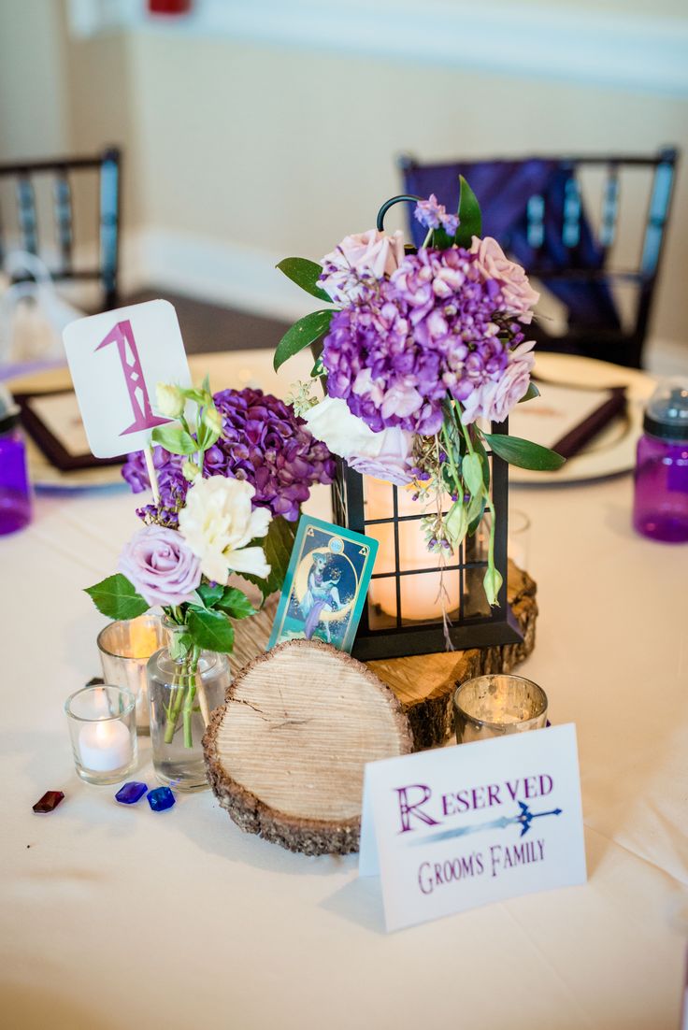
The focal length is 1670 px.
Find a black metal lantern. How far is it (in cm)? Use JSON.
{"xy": [419, 569], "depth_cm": 107.7}
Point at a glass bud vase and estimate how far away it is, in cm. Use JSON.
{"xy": [182, 706], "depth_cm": 103.0}
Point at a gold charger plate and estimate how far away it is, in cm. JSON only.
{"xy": [610, 437], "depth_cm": 148.6}
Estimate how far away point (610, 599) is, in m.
1.241
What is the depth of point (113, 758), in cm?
104.4
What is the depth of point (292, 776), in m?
0.990
